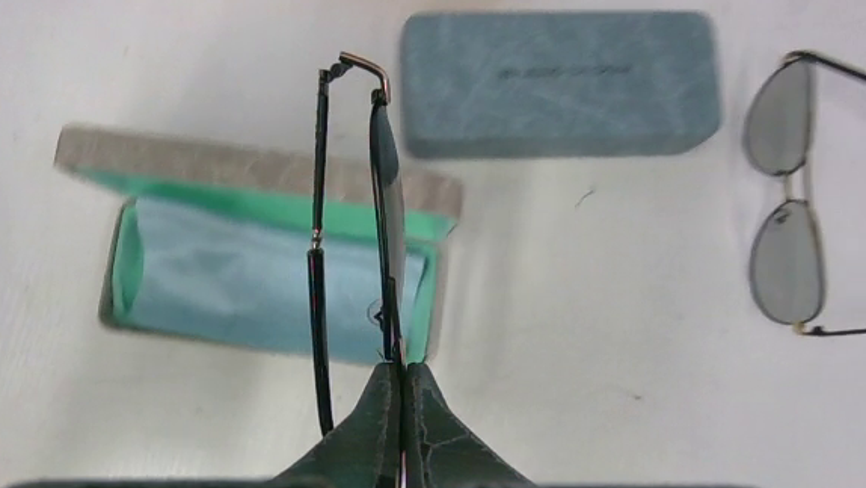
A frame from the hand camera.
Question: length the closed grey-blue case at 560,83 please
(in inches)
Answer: 6.4

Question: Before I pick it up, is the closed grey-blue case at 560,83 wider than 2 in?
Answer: Yes.

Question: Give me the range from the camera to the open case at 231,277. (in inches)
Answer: 11.6

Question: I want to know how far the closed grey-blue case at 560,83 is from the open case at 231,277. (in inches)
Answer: 7.5

